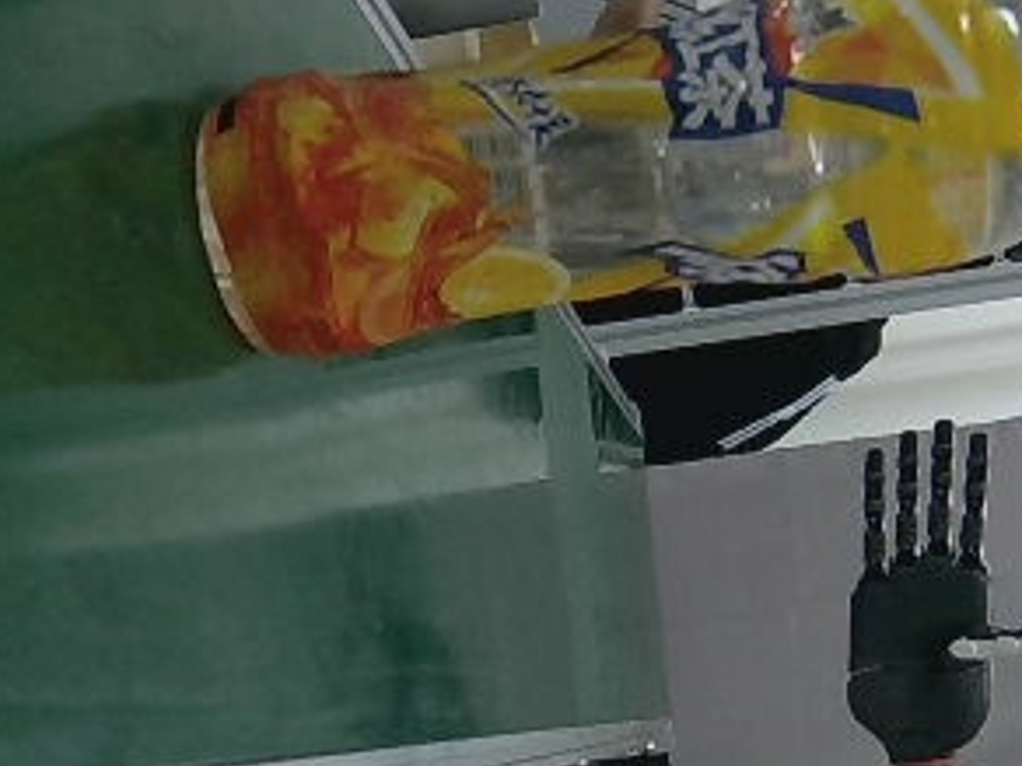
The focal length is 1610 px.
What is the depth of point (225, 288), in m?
0.37
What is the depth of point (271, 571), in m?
0.38
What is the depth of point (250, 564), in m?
0.37
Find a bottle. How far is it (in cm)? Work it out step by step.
Pixel: (876, 127)
Opposite edges: (689, 17), (725, 281)
Size in pixels = sqrt((725 - 689)^2 + (281 - 17)^2) = 266 px
Real size: about 6.0 cm
Depth = focal length * real size / size in pixels = 1610 * 6.0 / 266 = 36.3 cm
